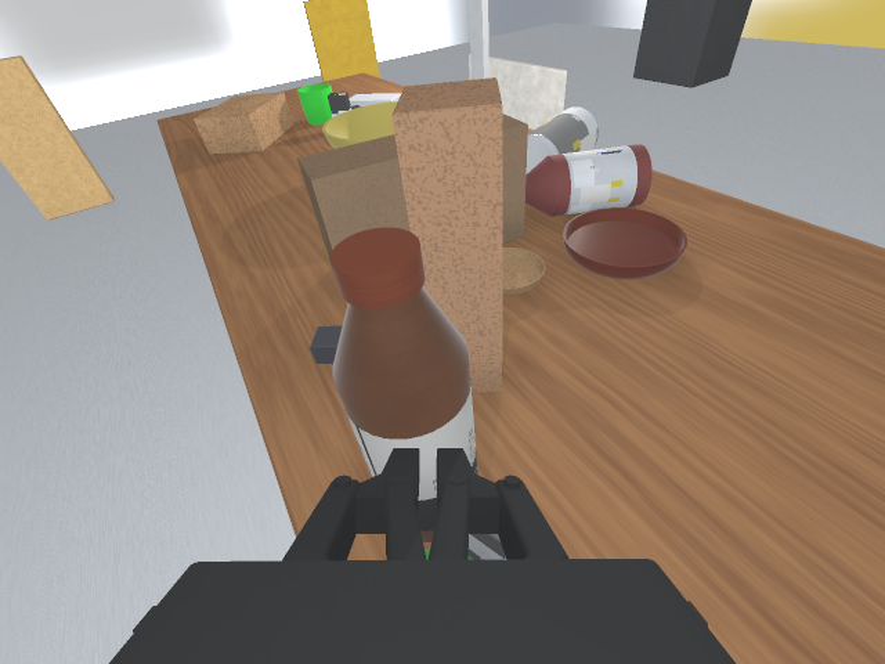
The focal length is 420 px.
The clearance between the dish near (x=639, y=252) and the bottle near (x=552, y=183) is 0.7 cm.
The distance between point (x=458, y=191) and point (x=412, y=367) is 9.9 cm.
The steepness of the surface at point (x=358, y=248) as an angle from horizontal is 0 deg.
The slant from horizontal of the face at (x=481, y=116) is 90 deg.
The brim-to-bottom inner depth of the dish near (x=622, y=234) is 1.3 cm.
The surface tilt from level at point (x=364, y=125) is 60 deg.
